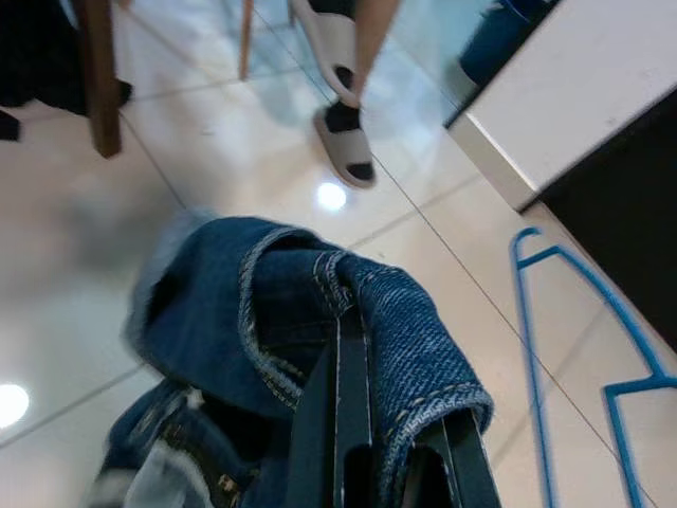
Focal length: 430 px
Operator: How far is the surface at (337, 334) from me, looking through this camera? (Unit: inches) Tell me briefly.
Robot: It's 3.8 inches away.
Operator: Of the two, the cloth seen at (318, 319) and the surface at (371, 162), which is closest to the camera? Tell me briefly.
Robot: The cloth seen at (318, 319) is closer to the camera.
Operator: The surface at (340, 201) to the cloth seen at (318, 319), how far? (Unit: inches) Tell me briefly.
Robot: The distance is about 36.0 inches.
